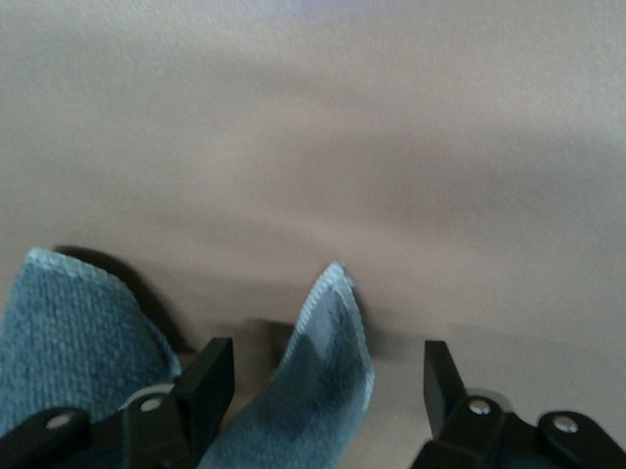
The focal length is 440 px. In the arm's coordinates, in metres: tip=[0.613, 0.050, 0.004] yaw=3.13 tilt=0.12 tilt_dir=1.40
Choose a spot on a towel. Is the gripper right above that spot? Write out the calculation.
Towel: at (332, 351)
Spot straight below the gripper: (331, 357)
Error right in the picture ≈ 0.000 m
Error up in the picture ≈ 0.005 m
Picture right, in the arm's axes = (cos(yaw), sin(yaw)) = (cos(3.13), sin(3.13)) = (-1.000, 0.012)
Picture up, in the arm's axes = (-sin(yaw), cos(yaw)) = (-0.012, -1.000)
Move = error right * picture right + error up * picture up = 0.000 * (-1.000, 0.012) + 0.005 * (-0.012, -1.000) = (0.000, -0.005) m
Goal = tip + move = (0.613, 0.050) + (0.000, -0.005) = (0.613, 0.045) m
Distance to move = sqrt(0.000^2 + (-0.005)^2) = 0.005 m
Lined up (within 0.02 m)? 0.005 < 0.02, so yes
